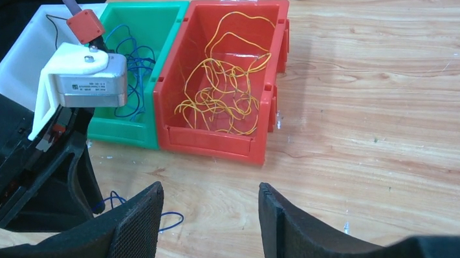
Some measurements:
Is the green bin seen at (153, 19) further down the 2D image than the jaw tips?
No.
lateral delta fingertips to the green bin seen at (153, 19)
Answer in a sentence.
The arm's lateral step to align the jaws with the green bin is 8.6 cm to the left.
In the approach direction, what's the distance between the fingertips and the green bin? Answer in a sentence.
Counting only the direction the gripper points, the green bin is ahead of the jaw tips by 29.0 cm.
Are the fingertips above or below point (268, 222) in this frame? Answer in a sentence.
The fingertips appear above point (268, 222) in the frame.
